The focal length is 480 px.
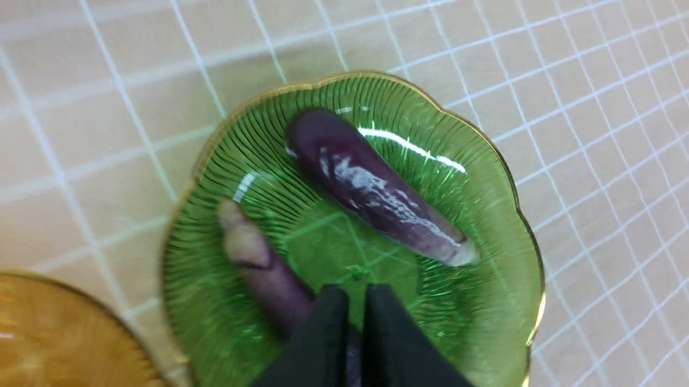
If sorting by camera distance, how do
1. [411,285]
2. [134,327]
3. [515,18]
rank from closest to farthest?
[134,327] < [411,285] < [515,18]

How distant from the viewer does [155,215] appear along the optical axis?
0.869ft

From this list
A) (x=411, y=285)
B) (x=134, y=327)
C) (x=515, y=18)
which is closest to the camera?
(x=134, y=327)

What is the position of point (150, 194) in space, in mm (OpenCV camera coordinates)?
(-106, -3, 265)

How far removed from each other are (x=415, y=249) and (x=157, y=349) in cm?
16.0

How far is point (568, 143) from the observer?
1.469ft

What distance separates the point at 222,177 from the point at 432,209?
0.133 metres

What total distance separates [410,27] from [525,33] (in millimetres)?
130

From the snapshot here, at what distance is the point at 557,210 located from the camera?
0.428m

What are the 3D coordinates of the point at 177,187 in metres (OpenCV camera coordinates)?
(-0.094, -0.007, 0.272)

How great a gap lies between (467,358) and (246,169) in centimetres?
19.5

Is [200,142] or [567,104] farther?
[567,104]

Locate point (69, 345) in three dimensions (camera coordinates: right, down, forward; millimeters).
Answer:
(-126, 66, 221)

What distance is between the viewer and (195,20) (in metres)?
0.291

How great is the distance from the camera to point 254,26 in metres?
0.309

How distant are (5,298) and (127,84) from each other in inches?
4.85

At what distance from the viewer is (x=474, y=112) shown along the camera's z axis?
39.6 cm

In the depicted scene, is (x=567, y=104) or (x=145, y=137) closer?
(x=145, y=137)

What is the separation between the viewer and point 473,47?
1.327 ft

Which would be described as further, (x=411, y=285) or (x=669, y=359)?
(x=669, y=359)

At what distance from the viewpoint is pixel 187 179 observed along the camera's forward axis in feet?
0.902

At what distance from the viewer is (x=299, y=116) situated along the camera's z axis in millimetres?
273

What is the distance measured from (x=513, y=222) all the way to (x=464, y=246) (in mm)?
46
